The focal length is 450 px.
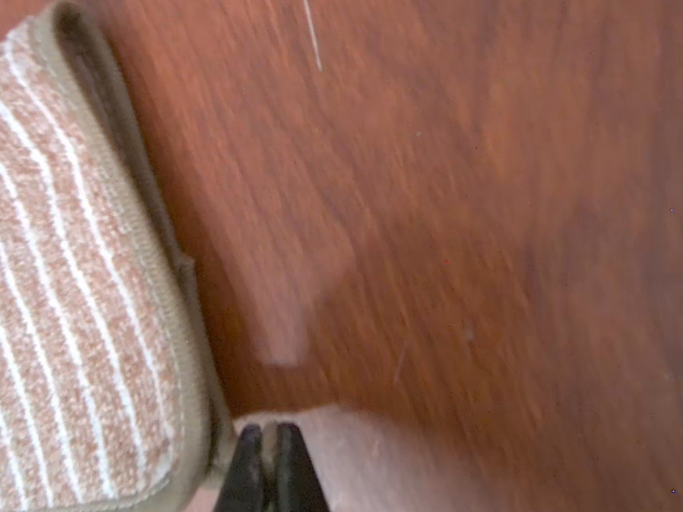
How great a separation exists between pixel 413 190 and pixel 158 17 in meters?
0.076

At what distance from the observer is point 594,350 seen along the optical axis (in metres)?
0.097

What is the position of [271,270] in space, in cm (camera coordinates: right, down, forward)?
(-1.8, 0.3, 11.1)

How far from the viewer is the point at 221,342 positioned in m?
0.119

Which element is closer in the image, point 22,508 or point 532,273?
point 532,273

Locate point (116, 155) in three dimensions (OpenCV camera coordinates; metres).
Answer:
(-0.055, -0.023, 0.102)

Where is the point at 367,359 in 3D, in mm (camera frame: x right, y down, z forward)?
(5, 21, 110)

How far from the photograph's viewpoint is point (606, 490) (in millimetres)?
102

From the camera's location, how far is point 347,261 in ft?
0.349

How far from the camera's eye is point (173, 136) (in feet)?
0.365

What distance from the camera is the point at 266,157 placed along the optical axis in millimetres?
106

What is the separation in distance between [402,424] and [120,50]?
0.369 feet

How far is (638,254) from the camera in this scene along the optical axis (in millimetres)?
92

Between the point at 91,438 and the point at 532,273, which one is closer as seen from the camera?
the point at 532,273

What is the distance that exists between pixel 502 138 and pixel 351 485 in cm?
8.2

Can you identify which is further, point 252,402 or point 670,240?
point 252,402

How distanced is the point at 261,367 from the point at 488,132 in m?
0.074

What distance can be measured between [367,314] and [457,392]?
0.078ft

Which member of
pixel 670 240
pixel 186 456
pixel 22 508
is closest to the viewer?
pixel 670 240

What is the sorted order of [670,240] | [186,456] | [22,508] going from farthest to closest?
[22,508], [186,456], [670,240]

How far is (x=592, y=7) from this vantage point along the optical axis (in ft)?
0.279

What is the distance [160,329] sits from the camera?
10.9 centimetres
